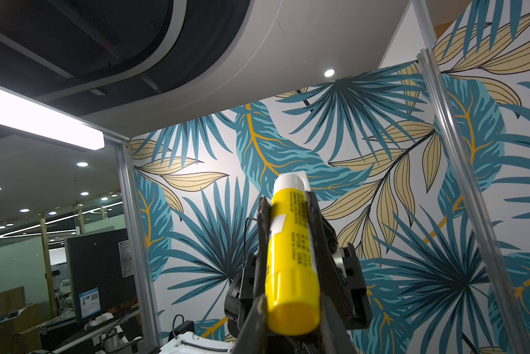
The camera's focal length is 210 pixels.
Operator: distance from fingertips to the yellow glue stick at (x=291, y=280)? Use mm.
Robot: ~20 millimetres
